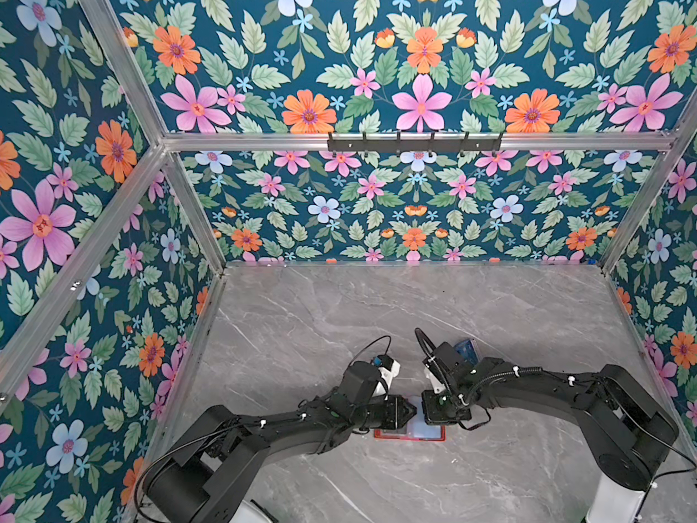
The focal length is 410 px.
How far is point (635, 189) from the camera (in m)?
1.063
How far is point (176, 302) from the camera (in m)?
1.063
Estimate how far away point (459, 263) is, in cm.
125.5
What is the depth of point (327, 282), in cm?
120.2
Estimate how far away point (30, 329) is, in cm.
61.0
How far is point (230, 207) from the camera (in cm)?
111.2
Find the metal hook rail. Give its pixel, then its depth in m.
(466, 145), 0.932 m
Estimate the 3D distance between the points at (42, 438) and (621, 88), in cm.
127.9
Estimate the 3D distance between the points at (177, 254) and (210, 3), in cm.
58.4
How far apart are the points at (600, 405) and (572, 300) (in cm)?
71.3
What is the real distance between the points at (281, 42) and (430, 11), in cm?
29.2
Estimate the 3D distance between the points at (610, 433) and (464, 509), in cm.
43.6
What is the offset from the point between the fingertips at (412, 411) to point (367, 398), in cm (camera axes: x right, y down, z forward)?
-8.7, -6.4, -15.2
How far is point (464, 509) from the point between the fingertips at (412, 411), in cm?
21.7
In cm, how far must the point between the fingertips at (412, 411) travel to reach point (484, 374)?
26.1
